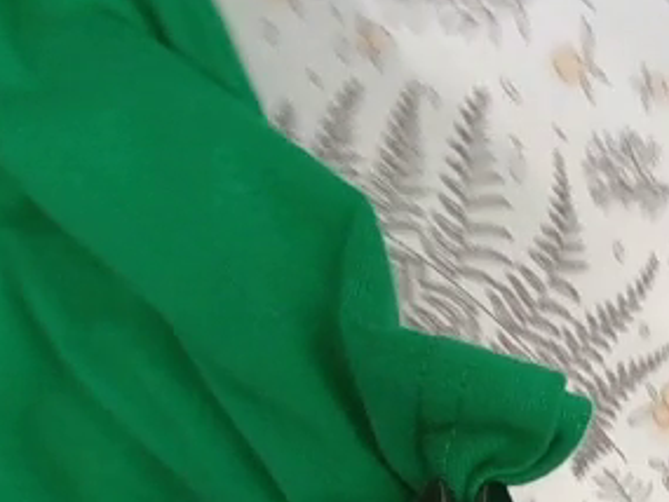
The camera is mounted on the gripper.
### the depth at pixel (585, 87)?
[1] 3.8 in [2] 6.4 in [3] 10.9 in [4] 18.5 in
[3] 10.9 in

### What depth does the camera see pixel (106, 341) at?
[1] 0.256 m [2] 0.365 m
[1] 0.256 m

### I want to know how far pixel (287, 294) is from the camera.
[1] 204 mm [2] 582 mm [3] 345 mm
[1] 204 mm

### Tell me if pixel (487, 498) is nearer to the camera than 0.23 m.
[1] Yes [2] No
[1] Yes

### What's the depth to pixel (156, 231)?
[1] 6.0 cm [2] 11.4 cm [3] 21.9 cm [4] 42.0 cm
[3] 21.9 cm

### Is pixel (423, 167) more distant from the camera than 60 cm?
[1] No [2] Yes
[1] No

